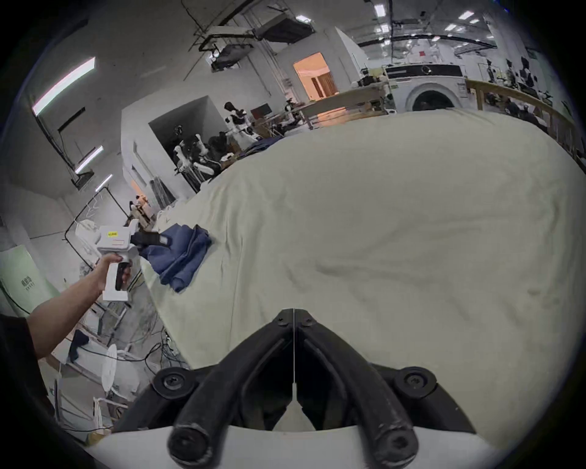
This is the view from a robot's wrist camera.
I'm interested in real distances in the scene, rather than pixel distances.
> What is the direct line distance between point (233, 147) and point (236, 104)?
1475 mm
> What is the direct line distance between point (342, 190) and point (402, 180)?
107 mm
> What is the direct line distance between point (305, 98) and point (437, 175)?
6754 mm
